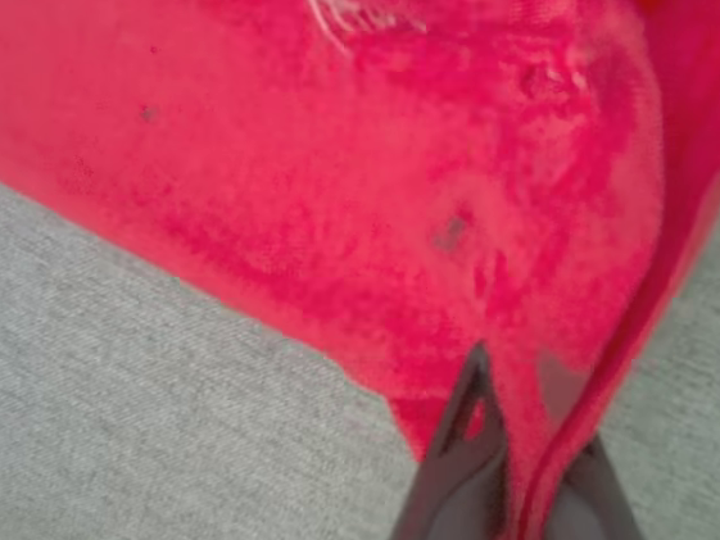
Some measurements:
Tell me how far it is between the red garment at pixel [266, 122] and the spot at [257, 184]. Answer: Just about 13 millimetres.
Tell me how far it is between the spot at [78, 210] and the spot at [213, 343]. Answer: Just about 43 millimetres.
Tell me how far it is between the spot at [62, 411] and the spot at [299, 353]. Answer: Just about 63 millimetres.
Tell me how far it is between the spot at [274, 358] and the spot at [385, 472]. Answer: Just about 36 millimetres.
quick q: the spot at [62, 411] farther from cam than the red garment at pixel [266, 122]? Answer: yep
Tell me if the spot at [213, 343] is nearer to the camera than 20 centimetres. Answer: yep
